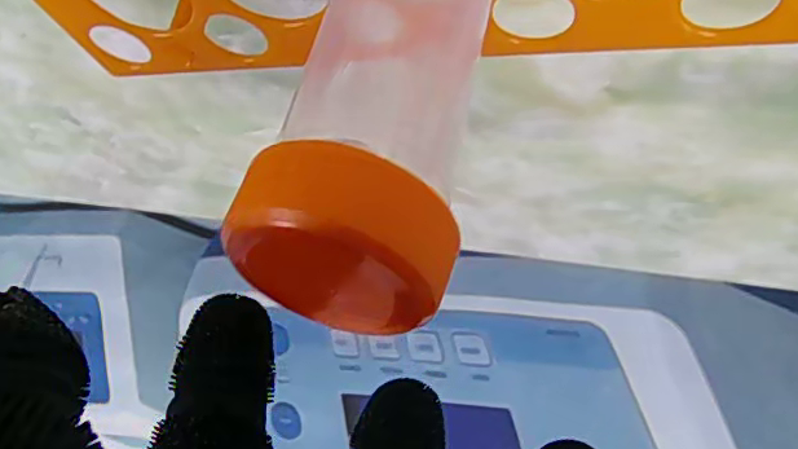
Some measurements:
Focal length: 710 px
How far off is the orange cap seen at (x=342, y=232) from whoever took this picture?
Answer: Close to 3.7 in.
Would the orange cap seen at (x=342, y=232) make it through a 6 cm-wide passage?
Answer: yes
